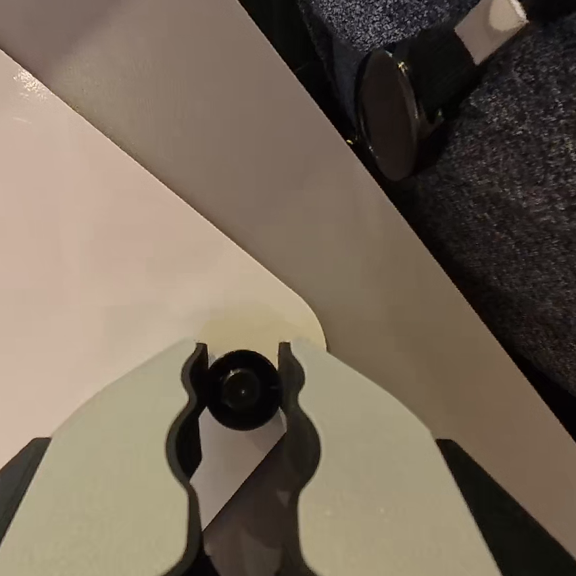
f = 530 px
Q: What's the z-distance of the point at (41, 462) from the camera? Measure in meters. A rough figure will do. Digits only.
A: 0.08
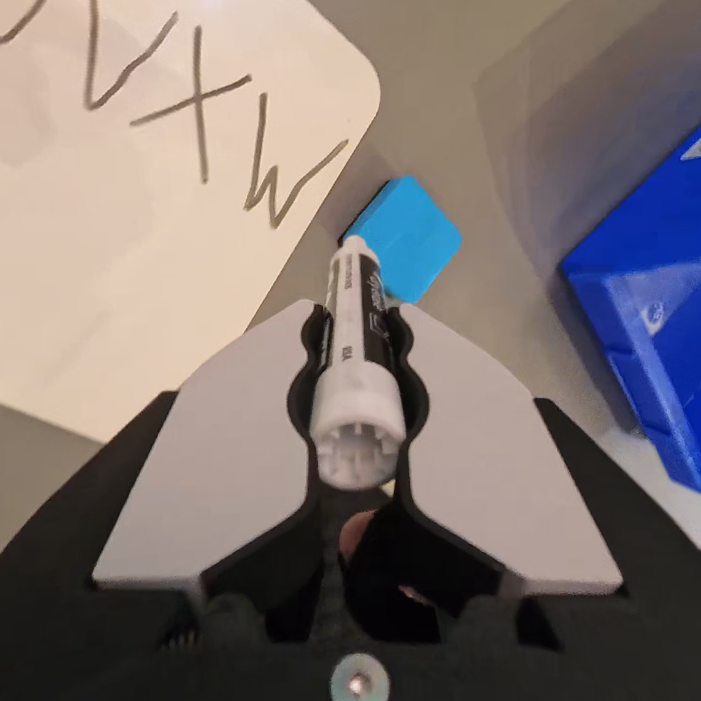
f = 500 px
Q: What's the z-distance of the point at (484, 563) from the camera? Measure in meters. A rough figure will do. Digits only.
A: 0.07
